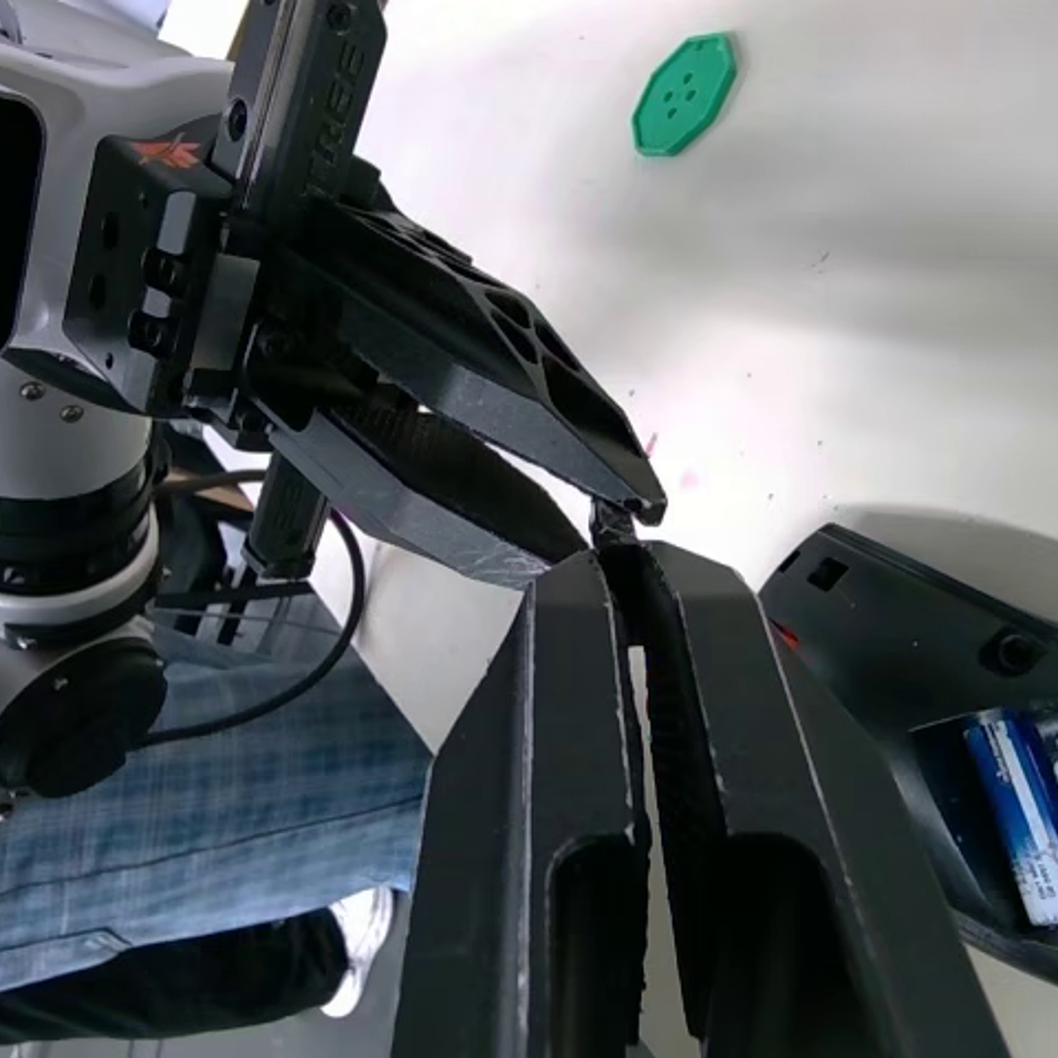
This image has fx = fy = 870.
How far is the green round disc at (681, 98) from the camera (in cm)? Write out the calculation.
True span ≈ 4.6 cm
Edge pixels: (635, 145), (735, 45)
Span in the image = √((735 - 635)² + (145 - 45)²) = 141 px
Distance from the camera = focal length × true span / span in the image = 870 × 4.6 / 141 = 28.4 cm
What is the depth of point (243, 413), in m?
0.137
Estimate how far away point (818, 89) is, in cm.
25.5
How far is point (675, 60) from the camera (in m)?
0.309
